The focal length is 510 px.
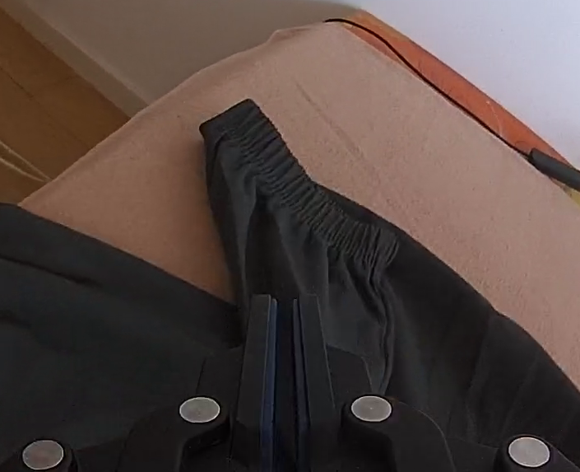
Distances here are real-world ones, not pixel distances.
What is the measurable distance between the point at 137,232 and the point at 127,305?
56mm

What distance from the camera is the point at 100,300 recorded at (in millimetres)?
152

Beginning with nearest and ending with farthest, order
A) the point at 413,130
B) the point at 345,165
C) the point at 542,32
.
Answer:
the point at 345,165 → the point at 413,130 → the point at 542,32

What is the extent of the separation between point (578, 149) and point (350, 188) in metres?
0.366

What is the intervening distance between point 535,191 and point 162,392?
369 millimetres

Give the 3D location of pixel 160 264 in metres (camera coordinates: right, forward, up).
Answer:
(-0.053, 0.201, -0.012)

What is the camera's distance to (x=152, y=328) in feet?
0.511

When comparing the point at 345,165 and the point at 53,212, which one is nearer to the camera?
the point at 53,212

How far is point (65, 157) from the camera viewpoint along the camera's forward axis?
641 millimetres

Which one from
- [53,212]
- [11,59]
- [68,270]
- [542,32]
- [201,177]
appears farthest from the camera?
[11,59]

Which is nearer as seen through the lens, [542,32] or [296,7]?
[542,32]

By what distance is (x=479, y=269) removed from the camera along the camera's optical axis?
11.61 inches

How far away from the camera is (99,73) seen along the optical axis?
28.81 inches

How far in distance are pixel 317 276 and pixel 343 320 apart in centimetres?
2.2

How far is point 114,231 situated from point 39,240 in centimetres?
4.8

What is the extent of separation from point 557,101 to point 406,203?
310 mm

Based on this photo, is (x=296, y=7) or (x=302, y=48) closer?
(x=302, y=48)

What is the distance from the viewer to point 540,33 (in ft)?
1.487

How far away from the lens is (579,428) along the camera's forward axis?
0.632ft

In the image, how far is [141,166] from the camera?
229mm

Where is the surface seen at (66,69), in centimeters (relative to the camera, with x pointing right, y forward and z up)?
(-36.8, 73.7, 26.5)

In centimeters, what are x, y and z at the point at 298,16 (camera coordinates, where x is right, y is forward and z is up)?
(1.0, 56.0, 26.0)

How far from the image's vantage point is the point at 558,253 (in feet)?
1.164
